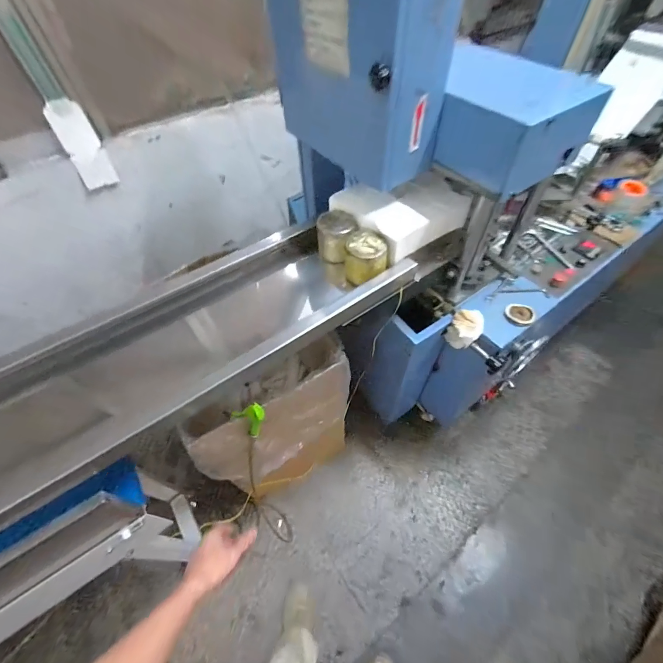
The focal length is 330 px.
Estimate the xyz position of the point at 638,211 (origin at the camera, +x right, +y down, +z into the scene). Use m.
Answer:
(1.147, -0.450, 1.206)

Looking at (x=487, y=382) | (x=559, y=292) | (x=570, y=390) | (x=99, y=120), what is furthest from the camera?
(x=570, y=390)

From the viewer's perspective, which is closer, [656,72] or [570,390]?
[656,72]

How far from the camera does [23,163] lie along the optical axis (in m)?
1.09

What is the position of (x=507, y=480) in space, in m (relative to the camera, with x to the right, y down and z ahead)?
(0.753, 0.634, 1.408)

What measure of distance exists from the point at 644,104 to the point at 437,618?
6.831ft

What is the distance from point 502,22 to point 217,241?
1891 millimetres

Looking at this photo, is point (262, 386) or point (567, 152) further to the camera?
point (262, 386)

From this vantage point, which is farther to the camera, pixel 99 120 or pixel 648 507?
pixel 648 507

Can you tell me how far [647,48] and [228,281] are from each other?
1.72 meters

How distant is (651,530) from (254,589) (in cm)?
161.4

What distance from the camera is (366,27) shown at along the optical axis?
1.771 feet

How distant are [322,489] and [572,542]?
100.5cm

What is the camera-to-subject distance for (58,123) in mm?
1065

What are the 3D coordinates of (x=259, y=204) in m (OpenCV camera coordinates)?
(-0.352, -0.618, 1.599)

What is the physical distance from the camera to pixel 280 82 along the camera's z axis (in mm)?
849

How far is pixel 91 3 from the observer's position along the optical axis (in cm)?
100.0

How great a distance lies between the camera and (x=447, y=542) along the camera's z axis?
1.32m

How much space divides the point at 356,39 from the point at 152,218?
121.5 cm

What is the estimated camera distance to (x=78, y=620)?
1135mm

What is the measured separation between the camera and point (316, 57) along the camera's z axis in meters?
0.68

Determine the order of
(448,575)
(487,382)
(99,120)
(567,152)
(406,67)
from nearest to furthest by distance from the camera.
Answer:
(406,67) < (567,152) < (99,120) < (448,575) < (487,382)

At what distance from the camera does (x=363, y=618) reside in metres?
1.24
